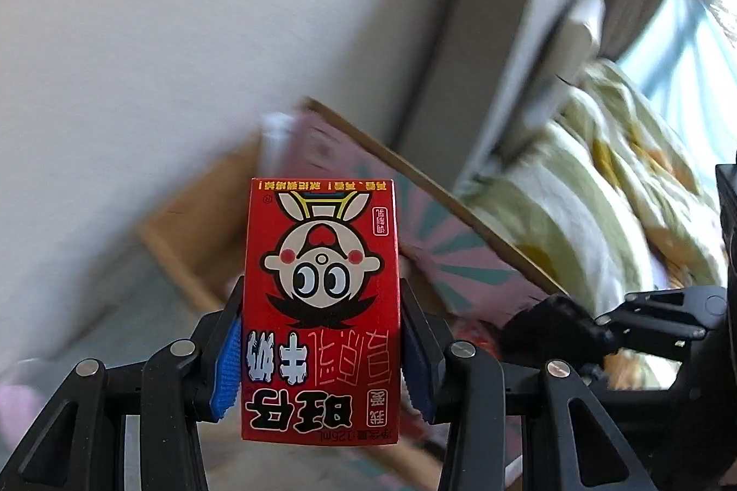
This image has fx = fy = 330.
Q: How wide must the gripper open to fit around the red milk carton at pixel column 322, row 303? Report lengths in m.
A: Roughly 0.049 m.
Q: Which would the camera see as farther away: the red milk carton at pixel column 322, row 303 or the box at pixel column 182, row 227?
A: The box, it's more distant.
